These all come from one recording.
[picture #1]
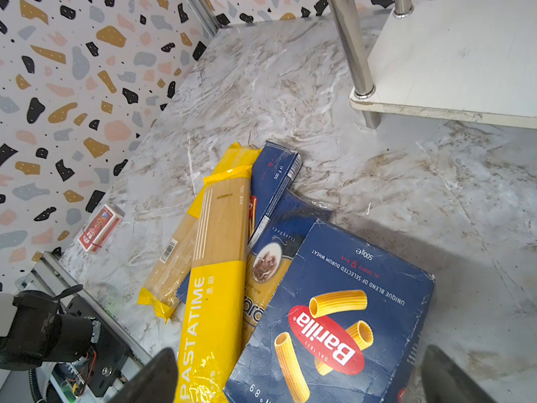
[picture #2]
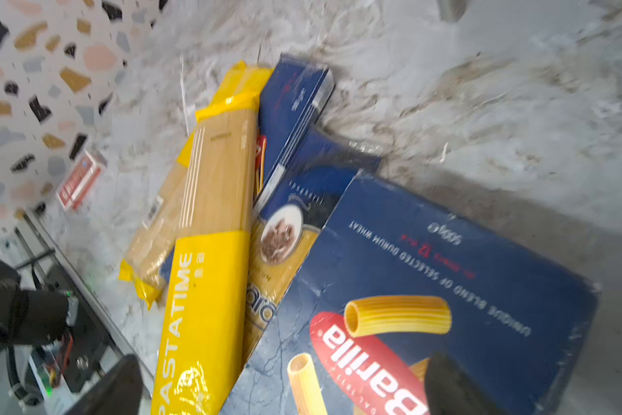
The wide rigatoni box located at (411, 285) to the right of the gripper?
yes
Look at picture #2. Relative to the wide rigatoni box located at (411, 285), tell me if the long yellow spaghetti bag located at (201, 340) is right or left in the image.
left
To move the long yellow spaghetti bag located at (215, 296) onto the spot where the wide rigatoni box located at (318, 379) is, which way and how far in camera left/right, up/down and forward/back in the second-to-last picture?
right 12.6 cm / down 4.1 cm / back 10.1 cm
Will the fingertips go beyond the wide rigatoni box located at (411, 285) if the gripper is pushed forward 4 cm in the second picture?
no
